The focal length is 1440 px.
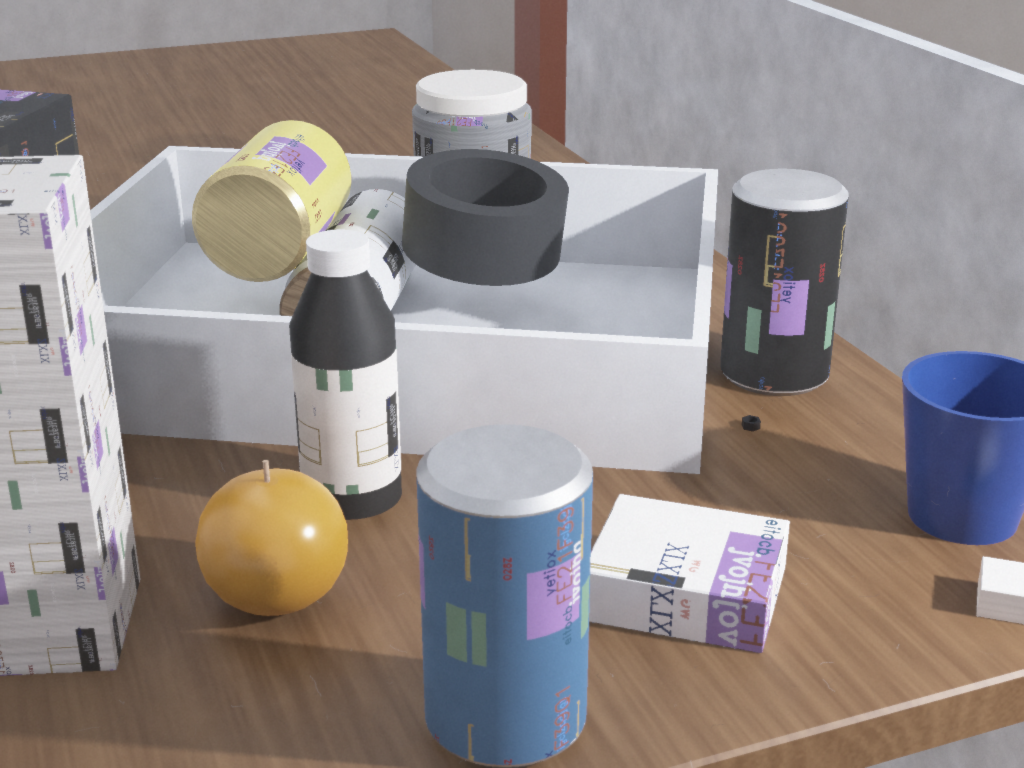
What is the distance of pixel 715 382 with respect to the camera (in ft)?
2.874

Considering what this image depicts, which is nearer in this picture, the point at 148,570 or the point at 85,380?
the point at 85,380

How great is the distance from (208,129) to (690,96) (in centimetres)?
52.8

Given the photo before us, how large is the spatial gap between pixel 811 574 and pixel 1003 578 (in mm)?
87

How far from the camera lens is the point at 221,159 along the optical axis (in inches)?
41.38

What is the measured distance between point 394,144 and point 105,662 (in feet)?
2.561

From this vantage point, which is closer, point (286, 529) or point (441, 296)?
point (286, 529)

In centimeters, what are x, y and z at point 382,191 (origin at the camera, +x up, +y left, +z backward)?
(13.2, 8.9, -99.1)

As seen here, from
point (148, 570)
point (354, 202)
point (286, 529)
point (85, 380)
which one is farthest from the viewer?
point (354, 202)

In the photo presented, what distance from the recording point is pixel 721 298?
39.13 inches

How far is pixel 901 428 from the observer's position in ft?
2.698

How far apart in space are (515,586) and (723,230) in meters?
1.076

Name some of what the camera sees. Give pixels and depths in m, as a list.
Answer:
- box (688, 572): 0.642 m
- nut (751, 423): 0.817 m

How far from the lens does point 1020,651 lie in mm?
635

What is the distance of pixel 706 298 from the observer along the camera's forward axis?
2.626ft

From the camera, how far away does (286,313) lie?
34.67 inches

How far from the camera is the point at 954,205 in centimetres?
117.7

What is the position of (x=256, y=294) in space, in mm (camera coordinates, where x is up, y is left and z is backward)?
(62, 176, -994)
